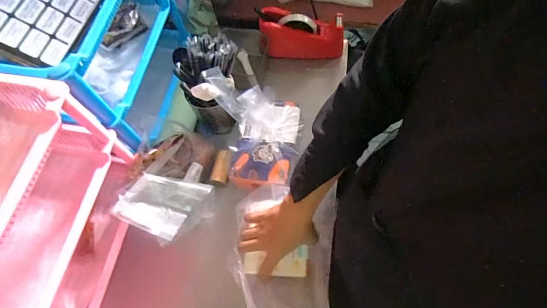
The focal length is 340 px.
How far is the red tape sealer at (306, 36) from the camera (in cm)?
81.3
